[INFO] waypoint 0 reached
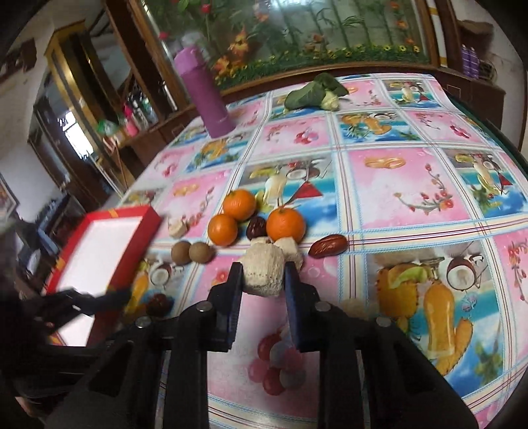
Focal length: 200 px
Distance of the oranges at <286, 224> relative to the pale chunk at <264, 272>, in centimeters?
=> approx. 6.0 centimetres
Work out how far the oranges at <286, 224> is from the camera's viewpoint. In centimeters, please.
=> approx. 16.1 centimetres
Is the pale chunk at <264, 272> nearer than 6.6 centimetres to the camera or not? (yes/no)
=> no
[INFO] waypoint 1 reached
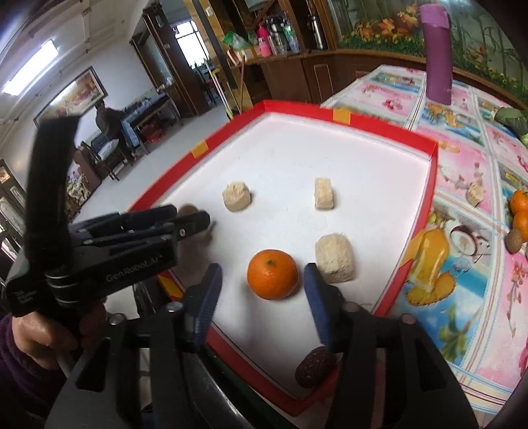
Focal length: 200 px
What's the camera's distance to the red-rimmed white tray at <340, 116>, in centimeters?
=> approx. 22.1 centimetres
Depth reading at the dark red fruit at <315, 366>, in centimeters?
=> approx. 8.7 centimetres
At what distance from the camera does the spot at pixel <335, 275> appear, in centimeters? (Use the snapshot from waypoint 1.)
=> approx. 11.8 centimetres
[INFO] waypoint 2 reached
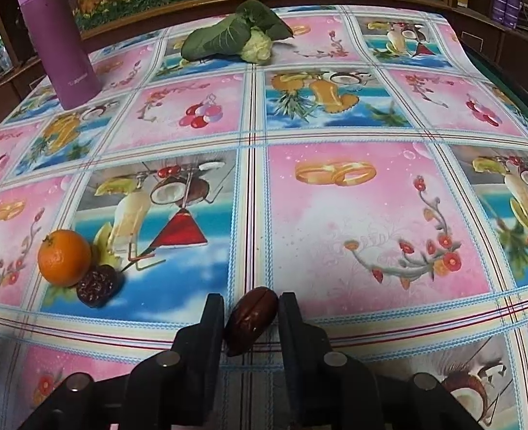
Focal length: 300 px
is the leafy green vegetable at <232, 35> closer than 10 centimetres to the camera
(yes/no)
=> no
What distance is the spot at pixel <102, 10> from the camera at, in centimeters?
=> approx. 93.4 centimetres
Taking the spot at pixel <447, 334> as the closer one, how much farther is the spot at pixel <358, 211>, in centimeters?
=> approx. 5.3 centimetres
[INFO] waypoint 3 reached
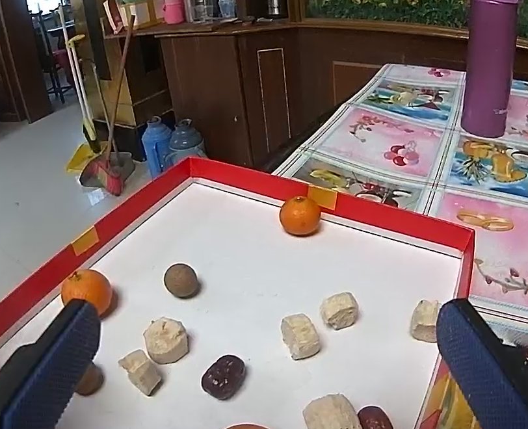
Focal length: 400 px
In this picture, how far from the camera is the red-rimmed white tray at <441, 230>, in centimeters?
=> approx. 28.0 centimetres
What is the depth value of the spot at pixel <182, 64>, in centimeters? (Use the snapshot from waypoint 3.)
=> approx. 162.8 centimetres
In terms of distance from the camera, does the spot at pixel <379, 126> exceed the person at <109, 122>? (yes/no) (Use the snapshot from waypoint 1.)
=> no
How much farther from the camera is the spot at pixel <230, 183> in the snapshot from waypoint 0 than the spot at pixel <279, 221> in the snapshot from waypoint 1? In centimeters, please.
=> 10.6 centimetres
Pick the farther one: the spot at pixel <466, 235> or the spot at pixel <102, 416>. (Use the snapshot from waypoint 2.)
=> the spot at pixel <466, 235>
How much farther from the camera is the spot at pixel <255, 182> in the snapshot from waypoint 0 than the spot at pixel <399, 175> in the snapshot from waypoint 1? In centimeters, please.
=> 9.4 centimetres
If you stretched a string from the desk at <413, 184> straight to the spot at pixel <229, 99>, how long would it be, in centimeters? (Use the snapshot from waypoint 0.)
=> approx. 132.5 centimetres
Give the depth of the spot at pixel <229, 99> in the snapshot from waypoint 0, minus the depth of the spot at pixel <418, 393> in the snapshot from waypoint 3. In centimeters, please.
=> 98.7 centimetres
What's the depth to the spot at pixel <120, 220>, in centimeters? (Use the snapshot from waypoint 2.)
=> approx. 18.4 centimetres
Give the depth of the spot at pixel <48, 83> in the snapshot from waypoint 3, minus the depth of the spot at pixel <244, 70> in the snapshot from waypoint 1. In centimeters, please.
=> 195.2 centimetres
